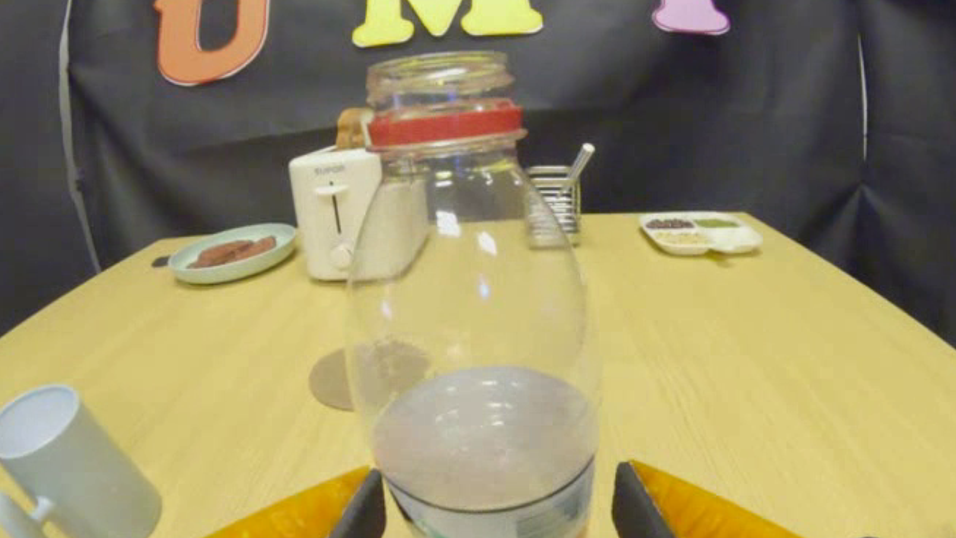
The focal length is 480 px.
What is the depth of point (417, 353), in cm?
9.5
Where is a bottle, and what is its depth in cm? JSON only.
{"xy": [472, 351], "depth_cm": 9.4}
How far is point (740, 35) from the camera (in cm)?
67.9
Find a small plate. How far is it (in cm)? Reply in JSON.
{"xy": [719, 231], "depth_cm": 53.9}
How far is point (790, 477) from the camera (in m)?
0.204
